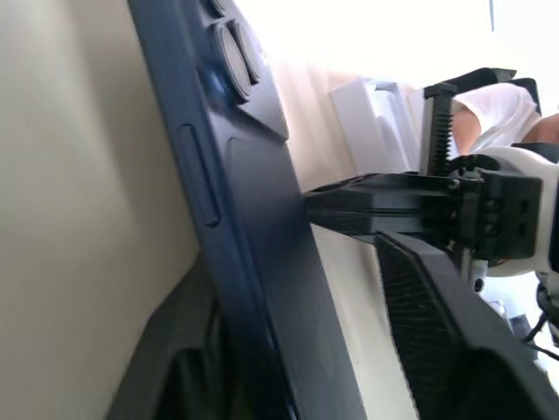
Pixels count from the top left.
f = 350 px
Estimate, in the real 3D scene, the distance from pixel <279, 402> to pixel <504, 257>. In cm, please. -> 13.5 centimetres
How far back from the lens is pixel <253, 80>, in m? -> 0.086 metres
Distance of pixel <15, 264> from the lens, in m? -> 0.062 metres
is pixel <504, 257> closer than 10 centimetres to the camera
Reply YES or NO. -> NO
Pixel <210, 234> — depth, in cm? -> 6.1 centimetres
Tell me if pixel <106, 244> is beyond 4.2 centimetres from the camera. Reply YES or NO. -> YES
